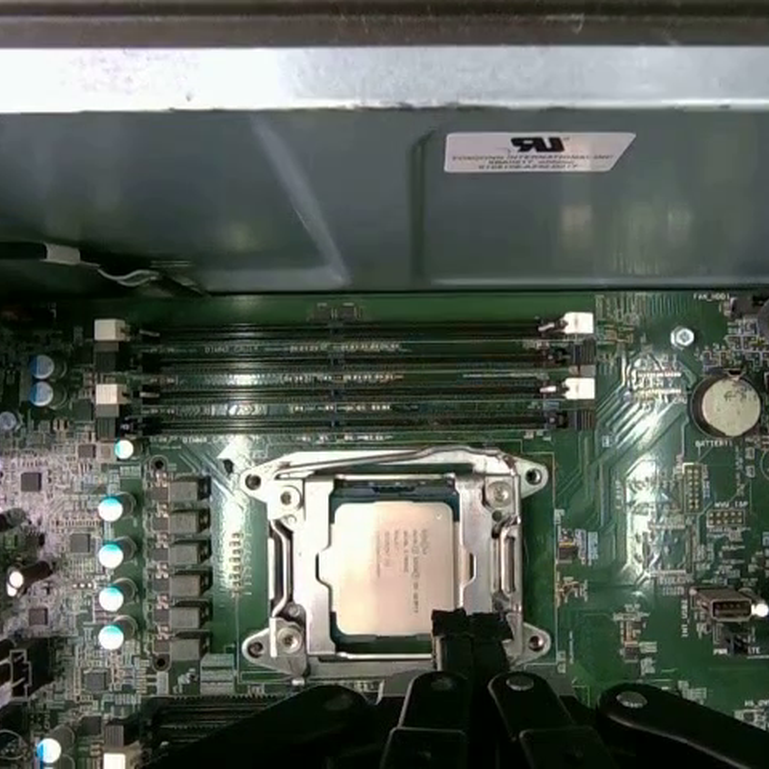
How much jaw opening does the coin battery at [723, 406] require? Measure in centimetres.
2.3 cm, roughly.
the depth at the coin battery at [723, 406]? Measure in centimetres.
21.1 cm.
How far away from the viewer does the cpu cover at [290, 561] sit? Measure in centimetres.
It's about 20.7 cm away.
